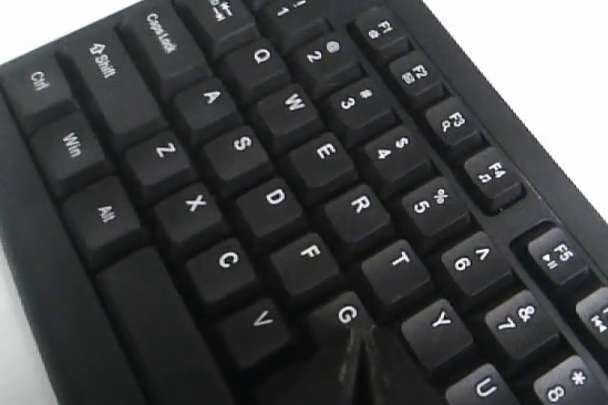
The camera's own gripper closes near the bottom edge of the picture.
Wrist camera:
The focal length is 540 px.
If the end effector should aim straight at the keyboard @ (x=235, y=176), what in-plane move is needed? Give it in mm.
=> left by 33 / up by 39
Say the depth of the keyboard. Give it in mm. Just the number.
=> 148
